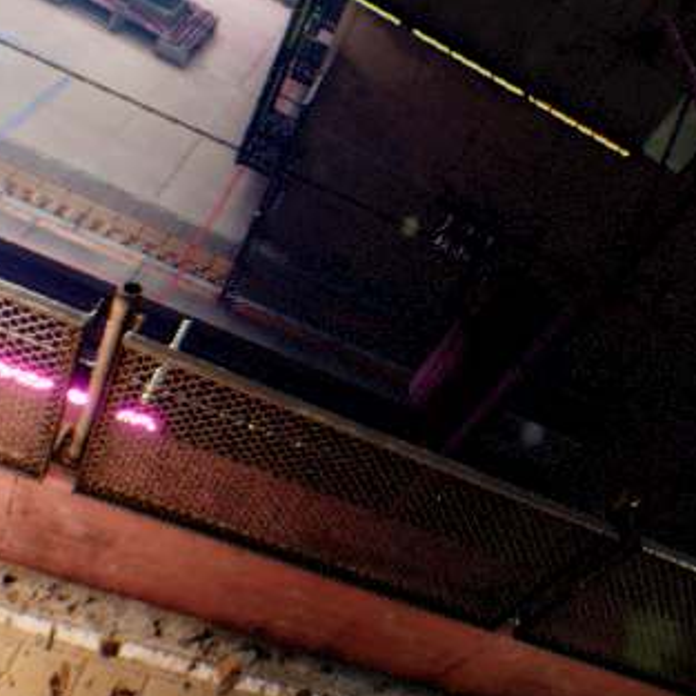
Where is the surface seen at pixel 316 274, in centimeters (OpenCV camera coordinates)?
(-58, -172, 1650)

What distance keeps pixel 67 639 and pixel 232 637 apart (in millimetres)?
906

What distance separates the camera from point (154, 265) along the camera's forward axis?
48.7ft

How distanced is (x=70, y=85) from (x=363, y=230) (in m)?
7.57

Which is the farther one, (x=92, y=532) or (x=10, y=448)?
(x=92, y=532)

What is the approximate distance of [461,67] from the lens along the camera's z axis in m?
13.0

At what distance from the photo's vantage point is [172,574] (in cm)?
433

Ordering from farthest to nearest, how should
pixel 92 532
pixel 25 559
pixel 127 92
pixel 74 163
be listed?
pixel 127 92, pixel 74 163, pixel 25 559, pixel 92 532

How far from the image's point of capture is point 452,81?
43.3 ft

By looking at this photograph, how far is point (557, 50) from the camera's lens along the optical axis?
12.3 metres

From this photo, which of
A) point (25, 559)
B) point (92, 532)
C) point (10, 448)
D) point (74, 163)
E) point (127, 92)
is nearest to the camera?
point (10, 448)

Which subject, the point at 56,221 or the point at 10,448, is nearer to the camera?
the point at 10,448

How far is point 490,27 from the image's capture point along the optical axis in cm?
1236

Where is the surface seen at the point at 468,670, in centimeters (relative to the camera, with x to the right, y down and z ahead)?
(81, 207, 464)

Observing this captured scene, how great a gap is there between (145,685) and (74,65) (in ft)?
55.2

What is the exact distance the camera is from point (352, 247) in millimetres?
16366

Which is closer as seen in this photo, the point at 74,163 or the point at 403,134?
the point at 403,134

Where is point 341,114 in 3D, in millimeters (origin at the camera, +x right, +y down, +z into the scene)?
(-36, -4682, 14162)

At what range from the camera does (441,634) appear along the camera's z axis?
4.36 metres

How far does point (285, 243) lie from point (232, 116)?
4.70 metres

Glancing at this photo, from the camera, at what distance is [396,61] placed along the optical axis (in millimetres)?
13167

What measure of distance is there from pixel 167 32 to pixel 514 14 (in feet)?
35.0

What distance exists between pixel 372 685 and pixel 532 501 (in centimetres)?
225
